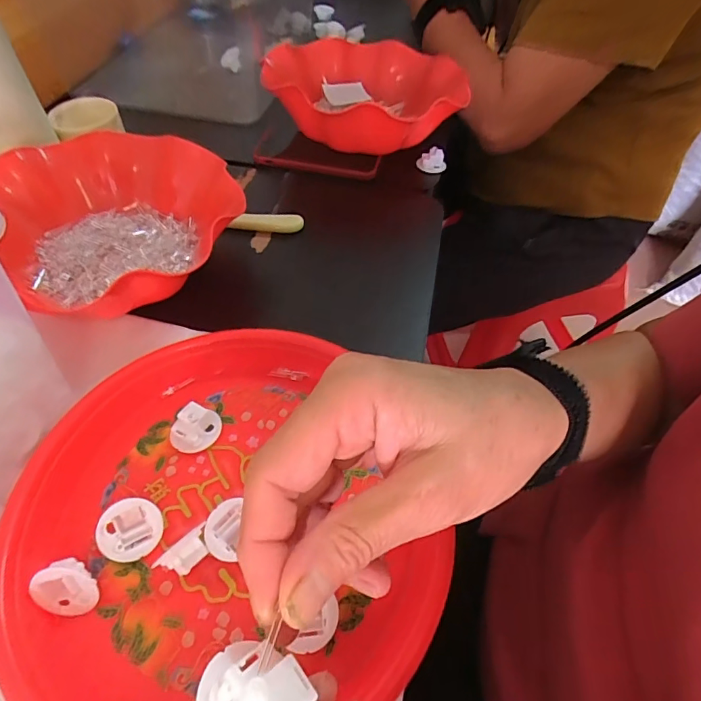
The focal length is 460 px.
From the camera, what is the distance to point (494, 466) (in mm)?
152

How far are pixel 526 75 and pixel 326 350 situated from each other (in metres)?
0.434

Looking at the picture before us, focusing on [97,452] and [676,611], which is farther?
[97,452]

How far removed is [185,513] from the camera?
27.4cm

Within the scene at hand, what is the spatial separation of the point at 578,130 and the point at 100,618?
71.2cm

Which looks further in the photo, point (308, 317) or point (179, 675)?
point (308, 317)

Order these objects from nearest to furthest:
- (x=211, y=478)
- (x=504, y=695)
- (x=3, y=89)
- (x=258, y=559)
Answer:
(x=258, y=559), (x=211, y=478), (x=504, y=695), (x=3, y=89)

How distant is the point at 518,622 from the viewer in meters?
0.330

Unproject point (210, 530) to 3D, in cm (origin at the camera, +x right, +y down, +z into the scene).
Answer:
(-7.8, 10.1, 25.6)

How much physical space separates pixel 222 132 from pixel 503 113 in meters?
0.348

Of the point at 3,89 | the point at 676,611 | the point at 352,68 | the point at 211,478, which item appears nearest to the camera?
the point at 676,611

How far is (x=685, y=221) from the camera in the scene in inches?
60.22

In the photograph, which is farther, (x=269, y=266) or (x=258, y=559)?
(x=269, y=266)

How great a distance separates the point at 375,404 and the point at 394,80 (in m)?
0.621

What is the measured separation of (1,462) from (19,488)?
19mm

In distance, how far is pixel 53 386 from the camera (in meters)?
0.288

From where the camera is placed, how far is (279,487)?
0.476ft

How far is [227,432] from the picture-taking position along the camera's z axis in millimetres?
305

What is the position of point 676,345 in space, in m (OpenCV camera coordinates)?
(0.203, -0.003, 0.284)

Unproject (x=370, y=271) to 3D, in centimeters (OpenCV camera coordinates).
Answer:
(2.2, -8.5, 49.3)

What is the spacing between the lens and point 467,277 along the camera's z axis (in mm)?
729

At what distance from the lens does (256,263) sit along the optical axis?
44.3 cm

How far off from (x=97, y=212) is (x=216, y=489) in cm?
30.8
